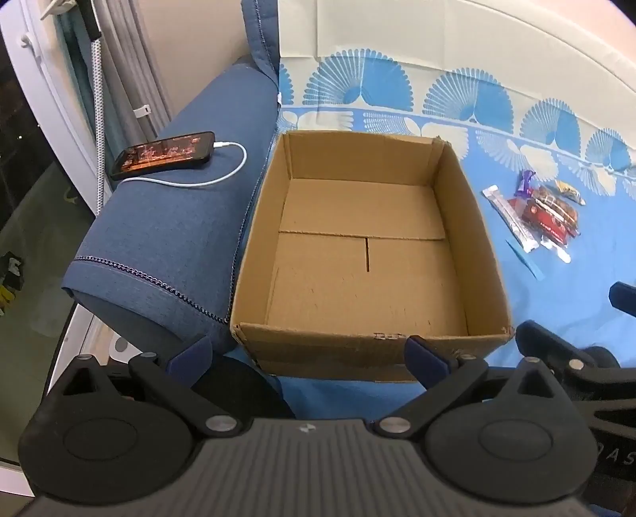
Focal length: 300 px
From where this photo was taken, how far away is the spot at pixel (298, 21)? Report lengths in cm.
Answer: Looking through the camera, the spot at pixel (298, 21) is about 51.9 cm away.
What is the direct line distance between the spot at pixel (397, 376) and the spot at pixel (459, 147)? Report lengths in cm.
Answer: The distance from the spot at pixel (397, 376) to the spot at pixel (459, 147) is 56.4 cm.
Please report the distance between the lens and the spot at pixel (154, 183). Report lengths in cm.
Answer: Relative to the camera, the spot at pixel (154, 183) sits at a depth of 34.0 cm.
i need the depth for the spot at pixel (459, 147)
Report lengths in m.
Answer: Measured from the camera, the spot at pixel (459, 147) is 0.606 m away.
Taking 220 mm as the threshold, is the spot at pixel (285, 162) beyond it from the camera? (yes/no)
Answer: Yes.
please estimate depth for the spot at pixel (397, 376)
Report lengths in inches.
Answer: In this image, the depth of the spot at pixel (397, 376) is roughly 12.6 in.
